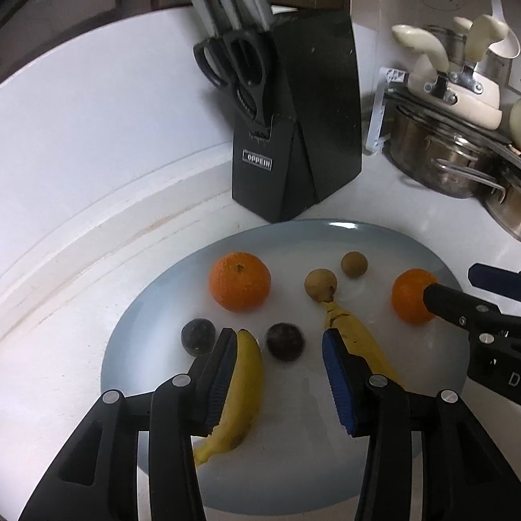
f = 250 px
### Suppose you tipped the photo onto its side so its top edge faced right. Which of the dark round fruit at column 284, row 341 or the black knife block at column 296, row 132 would sit nearer the left edge?
A) the dark round fruit
B) the black knife block
A

### Using top-left origin pixel coordinates, which of the black knife block at column 296, row 132 or the dark round fruit at column 284, row 341 has the minimum vertical coordinate?
A) the black knife block
B) the dark round fruit
A

